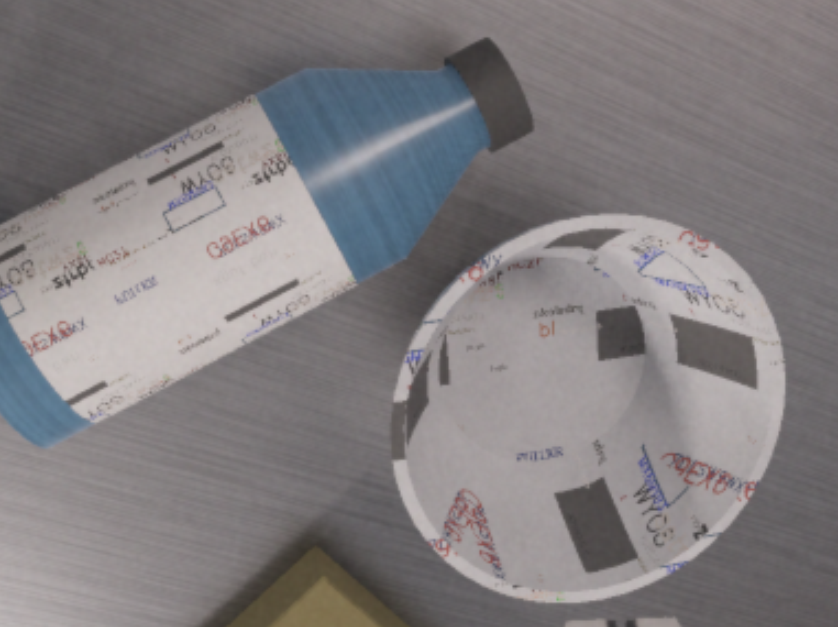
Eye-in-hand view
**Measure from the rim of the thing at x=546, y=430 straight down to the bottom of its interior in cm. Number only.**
5.2

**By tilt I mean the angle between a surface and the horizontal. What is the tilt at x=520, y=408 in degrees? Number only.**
0

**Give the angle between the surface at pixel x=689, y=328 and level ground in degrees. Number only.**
65

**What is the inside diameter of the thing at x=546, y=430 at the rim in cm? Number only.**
11.6

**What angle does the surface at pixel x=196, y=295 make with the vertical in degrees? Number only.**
82

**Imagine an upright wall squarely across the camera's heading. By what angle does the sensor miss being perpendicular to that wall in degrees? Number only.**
20

